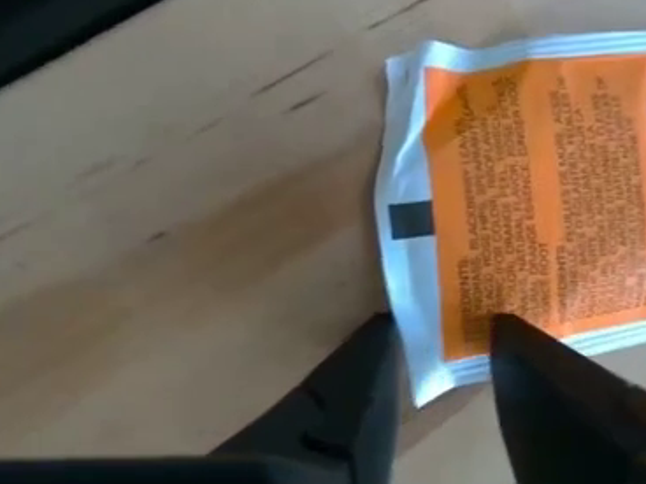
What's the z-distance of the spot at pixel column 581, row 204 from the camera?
Somewhere near 0.10 m.
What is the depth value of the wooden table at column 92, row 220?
Estimated at 0.10 m.
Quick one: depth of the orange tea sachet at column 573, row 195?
Depth: 0.10 m.
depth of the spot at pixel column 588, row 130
Estimated at 0.10 m.
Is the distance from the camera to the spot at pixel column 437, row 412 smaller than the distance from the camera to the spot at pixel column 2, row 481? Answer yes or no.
No
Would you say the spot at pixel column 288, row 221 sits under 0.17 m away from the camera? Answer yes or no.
Yes
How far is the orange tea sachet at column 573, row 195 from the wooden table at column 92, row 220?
Around 0.08 m, point to point.
